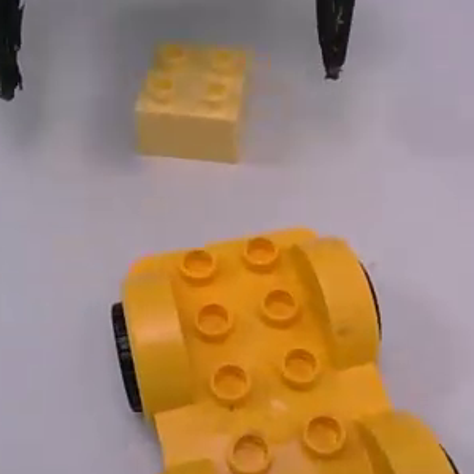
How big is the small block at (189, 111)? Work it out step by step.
Actual size: about 3.9 cm
Edges: (185, 157), (196, 45)
Size in the image = sqrt((196 - 185)^2 + (157 - 45)^2) = 113 px
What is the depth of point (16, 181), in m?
0.199
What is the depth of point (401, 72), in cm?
23.4
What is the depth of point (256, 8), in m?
0.256
